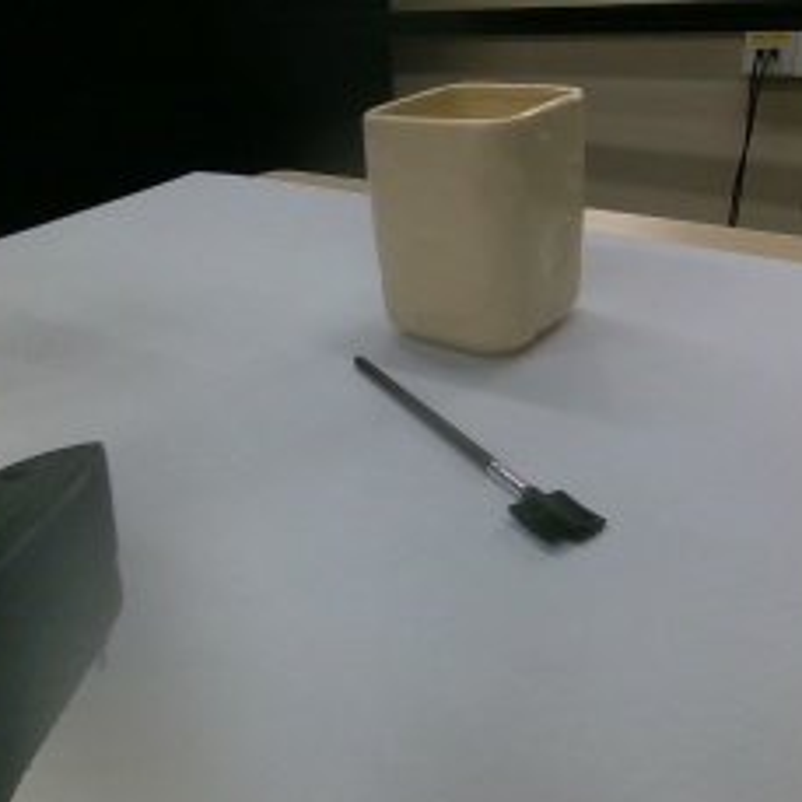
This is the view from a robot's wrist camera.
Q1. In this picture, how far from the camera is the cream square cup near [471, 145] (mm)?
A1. Maybe 308 mm.

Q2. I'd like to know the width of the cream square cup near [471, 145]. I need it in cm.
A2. It measures about 9.5 cm.

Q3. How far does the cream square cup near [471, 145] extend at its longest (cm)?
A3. Maybe 13.7 cm.

